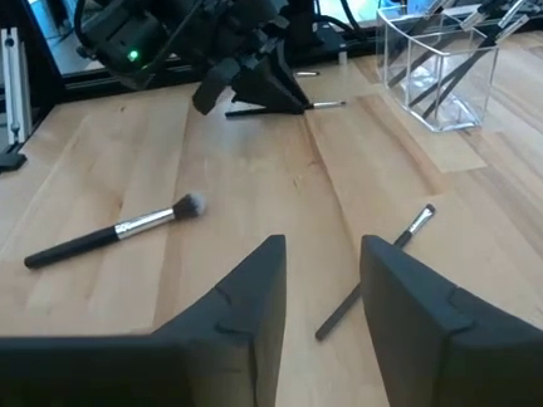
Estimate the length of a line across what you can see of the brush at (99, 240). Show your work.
Actual size ≈ 13.8 cm
Endpoints: (30, 268), (204, 200)
Apparent size = √((204 − 30)² + (268 − 200)²) = 187 px
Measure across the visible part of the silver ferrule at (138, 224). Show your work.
Actual size ≈ 4.5 cm
Endpoints: (116, 232), (172, 214)
Apparent size = √((172 − 116)² + (232 − 214)²) = 59 px
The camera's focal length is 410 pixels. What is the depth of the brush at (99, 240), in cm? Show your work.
Depth = focal length × actual size ÷ apparent size = 410 × 13.8 ÷ 187 = 30.3 cm
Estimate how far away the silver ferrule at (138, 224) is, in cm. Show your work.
Depth = focal length × actual size ÷ apparent size = 410 × 4.5 ÷ 59 = 31.3 cm
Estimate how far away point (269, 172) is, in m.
0.38
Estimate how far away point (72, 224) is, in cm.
34.5
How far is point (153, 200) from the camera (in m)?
0.36
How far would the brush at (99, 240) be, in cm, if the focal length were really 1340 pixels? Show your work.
Depth = focal length × actual size ÷ apparent size = 1340 × 13.8 ÷ 187 = 98.9 cm
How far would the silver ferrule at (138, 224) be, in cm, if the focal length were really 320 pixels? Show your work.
Depth = focal length × actual size ÷ apparent size = 320 × 4.5 ÷ 59 = 24.4 cm
